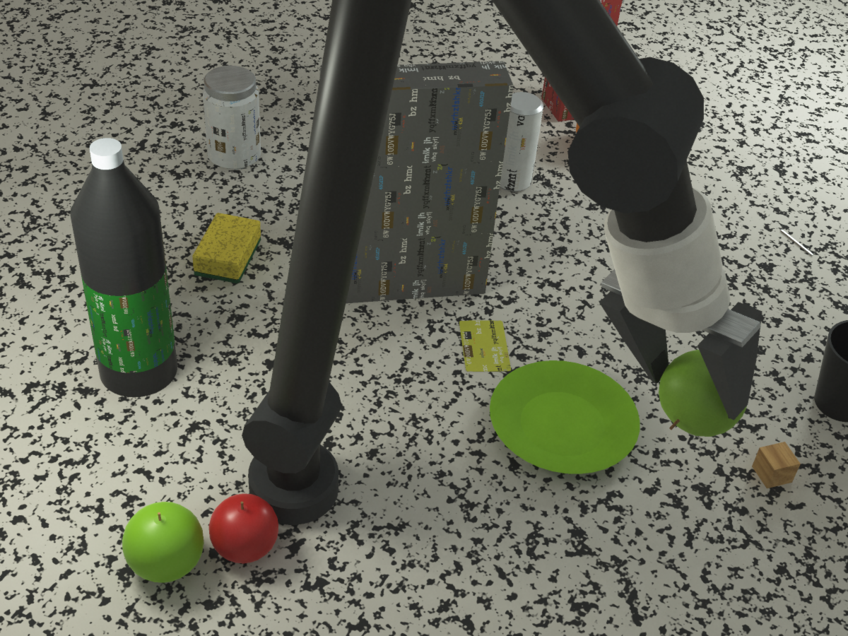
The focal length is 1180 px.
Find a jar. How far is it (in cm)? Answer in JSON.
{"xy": [232, 116], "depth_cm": 157.1}
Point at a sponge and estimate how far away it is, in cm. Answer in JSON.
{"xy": [227, 248], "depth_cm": 146.6}
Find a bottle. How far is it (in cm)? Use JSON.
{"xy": [124, 275], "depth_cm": 119.8}
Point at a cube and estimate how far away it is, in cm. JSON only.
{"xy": [776, 465], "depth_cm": 126.8}
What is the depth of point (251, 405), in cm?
132.4
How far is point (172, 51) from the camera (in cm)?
184.6
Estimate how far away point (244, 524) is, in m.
1.134
